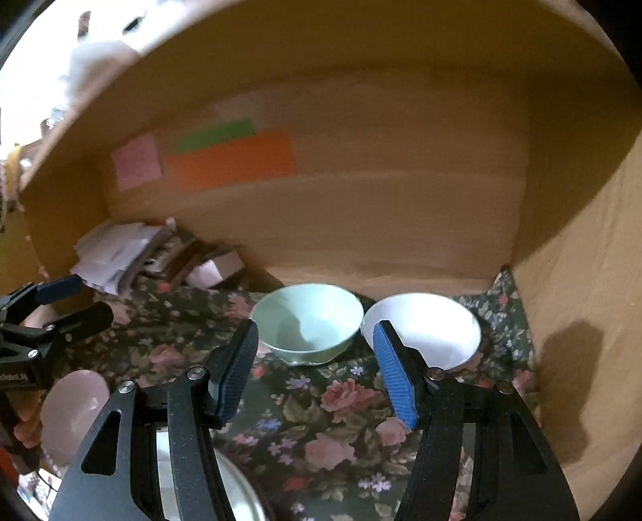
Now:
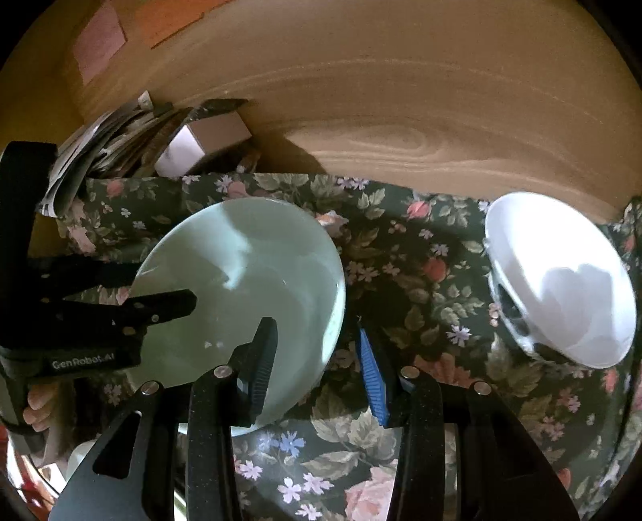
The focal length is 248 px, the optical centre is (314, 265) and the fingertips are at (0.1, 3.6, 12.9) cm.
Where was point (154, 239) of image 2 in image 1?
[177, 324]
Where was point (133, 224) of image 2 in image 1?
[171, 312]
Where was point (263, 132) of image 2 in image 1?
[252, 265]
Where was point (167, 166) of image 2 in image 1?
[196, 280]
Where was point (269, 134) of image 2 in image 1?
[256, 267]
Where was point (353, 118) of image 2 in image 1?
[305, 259]
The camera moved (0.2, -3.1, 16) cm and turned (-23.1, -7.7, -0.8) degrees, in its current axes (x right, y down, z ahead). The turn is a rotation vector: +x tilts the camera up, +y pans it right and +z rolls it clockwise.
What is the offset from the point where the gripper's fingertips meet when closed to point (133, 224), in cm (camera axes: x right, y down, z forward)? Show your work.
Match in image 1: (171, 312)
Lens distortion: too large to triangulate
Estimated depth ≈ 18.7 cm
Right of the camera ≈ -17.1 cm
Down from the camera ≈ -4.0 cm
Offset = (right, down, depth) - fingertips = (-17.1, -4.0, 18.7) - (0.1, 3.6, 12.9) = (-17.2, -7.6, 5.8) cm
Would the fingertips close on that exact spot? no
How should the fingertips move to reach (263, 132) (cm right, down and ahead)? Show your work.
Match in image 1: (252, 265)
Lens distortion: too large to triangulate
Estimated depth ≈ 21.6 cm
Right of the camera ≈ -5.1 cm
Down from the camera ≈ -13.2 cm
Offset = (right, down, depth) - fingertips = (-5.1, -13.2, 21.6) - (0.1, 3.6, 12.9) = (-5.2, -16.8, 8.7) cm
Would the fingertips close on that exact spot? no
